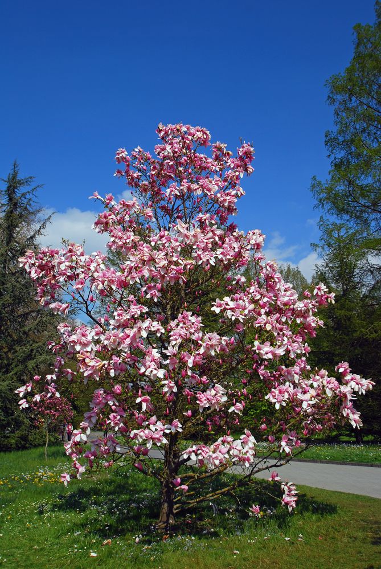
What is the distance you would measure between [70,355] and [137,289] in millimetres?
1584

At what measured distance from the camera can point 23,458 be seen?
13750 mm

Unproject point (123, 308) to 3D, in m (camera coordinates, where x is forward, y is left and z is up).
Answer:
(5.41, 0.90, -0.32)

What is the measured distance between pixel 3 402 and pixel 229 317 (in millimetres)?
15378

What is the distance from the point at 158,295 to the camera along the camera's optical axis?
197 inches

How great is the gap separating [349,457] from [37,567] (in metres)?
10.9

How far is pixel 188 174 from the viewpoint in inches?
284

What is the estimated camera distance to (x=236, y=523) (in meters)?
6.03

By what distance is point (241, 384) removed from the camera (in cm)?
563

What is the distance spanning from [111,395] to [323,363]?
16.3 meters

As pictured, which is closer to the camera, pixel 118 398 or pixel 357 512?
pixel 118 398

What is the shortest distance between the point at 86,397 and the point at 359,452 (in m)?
11.1

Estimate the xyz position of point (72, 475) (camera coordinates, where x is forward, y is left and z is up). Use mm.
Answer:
(9172, 2687, -4349)

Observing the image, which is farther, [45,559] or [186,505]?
[186,505]

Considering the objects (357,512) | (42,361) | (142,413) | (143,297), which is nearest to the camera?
(142,413)

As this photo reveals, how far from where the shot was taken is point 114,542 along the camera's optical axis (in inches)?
211

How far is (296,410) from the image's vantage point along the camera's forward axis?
208 inches

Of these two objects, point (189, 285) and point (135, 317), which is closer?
point (135, 317)

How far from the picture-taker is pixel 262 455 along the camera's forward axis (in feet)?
44.5

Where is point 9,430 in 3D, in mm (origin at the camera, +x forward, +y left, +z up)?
(17688, 7935, -6433)

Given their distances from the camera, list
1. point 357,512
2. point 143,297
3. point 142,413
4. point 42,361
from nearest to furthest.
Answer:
point 142,413 → point 143,297 → point 357,512 → point 42,361

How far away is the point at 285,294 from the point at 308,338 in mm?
12621

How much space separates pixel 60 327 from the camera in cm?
536
